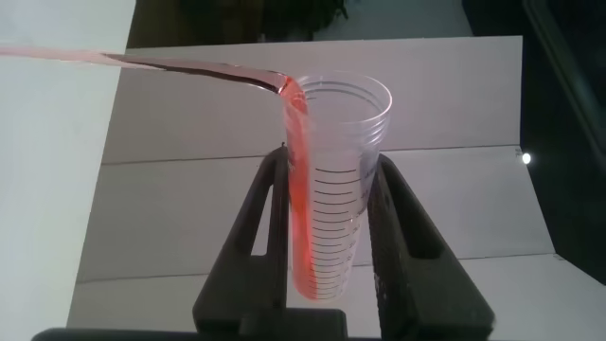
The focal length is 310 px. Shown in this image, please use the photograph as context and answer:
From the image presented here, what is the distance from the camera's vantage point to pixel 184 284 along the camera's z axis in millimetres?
919

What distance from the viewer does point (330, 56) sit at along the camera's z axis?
1136 mm

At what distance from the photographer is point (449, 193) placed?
45.20 inches

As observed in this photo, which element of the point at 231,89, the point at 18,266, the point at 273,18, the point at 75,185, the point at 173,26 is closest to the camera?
the point at 18,266

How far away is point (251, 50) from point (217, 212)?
1.948ft

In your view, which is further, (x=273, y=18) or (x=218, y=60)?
(x=273, y=18)

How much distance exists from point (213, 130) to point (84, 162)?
84.3 cm

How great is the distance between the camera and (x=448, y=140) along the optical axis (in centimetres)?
123.0

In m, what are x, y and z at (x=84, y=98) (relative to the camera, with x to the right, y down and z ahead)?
(-0.201, -0.071, 0.284)

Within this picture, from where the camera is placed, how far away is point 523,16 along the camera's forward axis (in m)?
3.083

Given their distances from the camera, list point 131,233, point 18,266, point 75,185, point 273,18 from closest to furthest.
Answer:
point 18,266
point 75,185
point 131,233
point 273,18

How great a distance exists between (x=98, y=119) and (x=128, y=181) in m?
0.842

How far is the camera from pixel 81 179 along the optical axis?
27.3 centimetres

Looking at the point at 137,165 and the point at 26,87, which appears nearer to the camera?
the point at 26,87

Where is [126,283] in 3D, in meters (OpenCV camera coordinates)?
(-0.525, 0.331, 0.919)

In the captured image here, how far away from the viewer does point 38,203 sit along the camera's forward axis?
0.226 meters

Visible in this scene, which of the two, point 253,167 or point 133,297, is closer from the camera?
point 133,297

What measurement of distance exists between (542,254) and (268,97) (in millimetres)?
1123

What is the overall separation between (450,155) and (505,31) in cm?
297.2

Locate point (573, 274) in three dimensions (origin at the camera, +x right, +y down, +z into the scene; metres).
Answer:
(0.863, 0.318, 0.963)

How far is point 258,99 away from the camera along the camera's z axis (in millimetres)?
1109

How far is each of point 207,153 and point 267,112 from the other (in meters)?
0.259

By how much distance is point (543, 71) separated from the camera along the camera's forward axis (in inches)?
118.85
